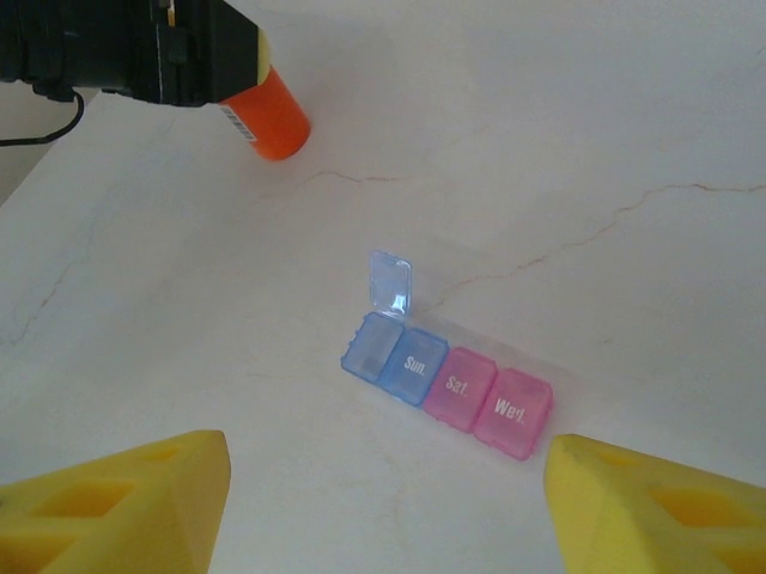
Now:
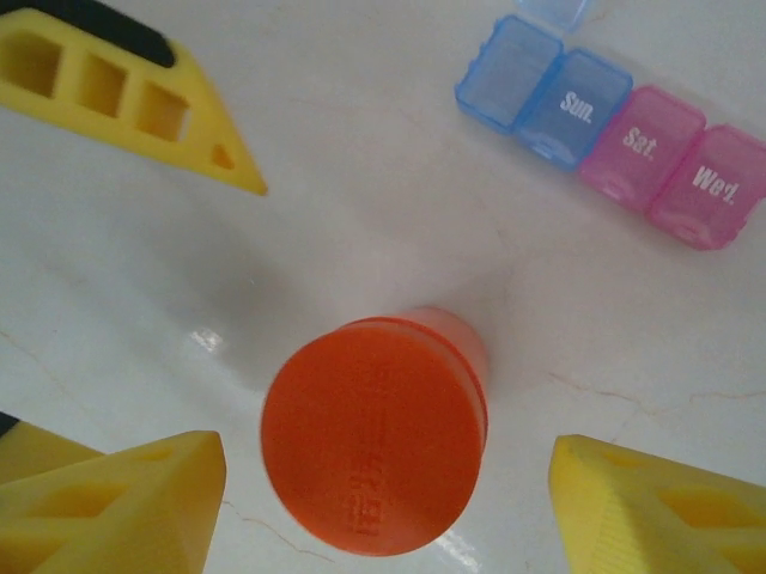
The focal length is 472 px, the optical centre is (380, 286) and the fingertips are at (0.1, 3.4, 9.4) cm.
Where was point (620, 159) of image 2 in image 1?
[446, 398]
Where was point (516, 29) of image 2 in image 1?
[376, 320]
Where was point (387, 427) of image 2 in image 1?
out of view
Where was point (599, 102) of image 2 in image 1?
[428, 361]
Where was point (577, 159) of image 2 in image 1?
[420, 400]
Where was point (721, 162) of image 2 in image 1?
[510, 394]
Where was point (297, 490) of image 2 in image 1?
out of view
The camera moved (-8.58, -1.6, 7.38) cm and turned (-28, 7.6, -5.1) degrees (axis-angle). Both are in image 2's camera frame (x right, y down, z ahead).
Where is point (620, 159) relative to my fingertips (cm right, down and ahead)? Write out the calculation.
In image 1: (446, 398)
Lens distortion: small
Corrected for the turn = (446, 398) rotated by (28, -7.6, 5.1) degrees = (382, 165)
Disparity in x = 382 − 620 = -238 px
Pixels from centre = 382 − 380 = 2 px
Depth = (focal length × move right − pixels from centre × move ahead) / disparity = (472 × (-8.58) − 2 × 7.38) / (-238) = (-4049.76 − 14.76) / (-238) = -4064.52 / (-238) = 17.1 cm
Right of the camera = (x − centre x) × depth / focal length = (620 − 380) × 17.1 / 472 = 8.7 cm
Down from the camera = (y − centre y) × depth / focal length = (159 − 286) × 17.1 / 472 = -4.6 cm
Offset = (right, down, depth) − fingertips = (8.7, -4.6, 17.1) − (0.1, 3.4, 9.4) = (8.6, -8.0, 7.7) cm
Between the fingers? no
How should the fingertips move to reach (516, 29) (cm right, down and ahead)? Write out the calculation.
In image 1: (376, 320)
Lens distortion: small
Corrected for the turn = (376, 320) rotated by (28, -7.6, 5.1) degrees = (316, 72)
Disparity in x = 316 − 516 = -200 px
Pixels from centre = 316 − 380 = -64 px
Depth = (focal length × move right − pixels from centre × move ahead) / disparity = (472 × (-8.58) − (-64) × 7.38) / (-200) = (-4049.76 − (-472.32)) / (-200) = -3577.44 / (-200) = 17.9 cm
Right of the camera ≈ 5.2 cm
Down from the camera ≈ -9.9 cm
Offset = (right, down, depth) − fingertips = (5.2, -9.9, 17.9) − (0.1, 3.4, 9.4) = (5.1, -13.3, 8.5) cm
Between the fingers? no
